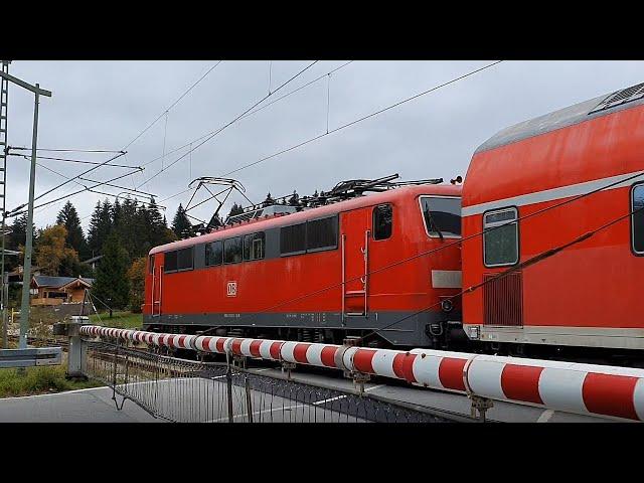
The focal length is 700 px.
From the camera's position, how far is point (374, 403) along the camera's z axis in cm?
588

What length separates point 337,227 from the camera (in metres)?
14.6

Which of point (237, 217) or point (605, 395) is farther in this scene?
point (237, 217)

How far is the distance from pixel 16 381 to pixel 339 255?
670 cm

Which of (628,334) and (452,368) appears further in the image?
(628,334)

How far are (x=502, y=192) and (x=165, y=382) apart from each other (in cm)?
522

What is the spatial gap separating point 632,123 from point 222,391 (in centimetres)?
556

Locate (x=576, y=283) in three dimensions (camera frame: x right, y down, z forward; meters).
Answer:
(2.98, 0.49, 8.28)

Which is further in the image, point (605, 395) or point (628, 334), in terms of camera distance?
point (628, 334)

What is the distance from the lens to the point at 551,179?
8820mm

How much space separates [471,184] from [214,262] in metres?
11.0

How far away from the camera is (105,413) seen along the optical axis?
10.4 m

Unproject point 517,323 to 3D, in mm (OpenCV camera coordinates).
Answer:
(2553, 1070, 9195)

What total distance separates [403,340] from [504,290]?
3348mm

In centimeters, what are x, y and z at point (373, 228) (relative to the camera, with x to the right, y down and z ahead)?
(100, -24, 1357)

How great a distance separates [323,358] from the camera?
717 centimetres

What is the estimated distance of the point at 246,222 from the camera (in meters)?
19.2

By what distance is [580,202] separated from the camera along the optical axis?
8.39 meters

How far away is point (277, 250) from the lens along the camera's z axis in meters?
16.7

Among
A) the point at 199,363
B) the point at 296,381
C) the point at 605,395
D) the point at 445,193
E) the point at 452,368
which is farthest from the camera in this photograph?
the point at 445,193

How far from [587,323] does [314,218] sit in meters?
8.13

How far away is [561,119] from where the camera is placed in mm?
9164

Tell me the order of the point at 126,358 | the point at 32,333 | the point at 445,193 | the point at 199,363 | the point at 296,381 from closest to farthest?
the point at 296,381 → the point at 199,363 → the point at 126,358 → the point at 445,193 → the point at 32,333
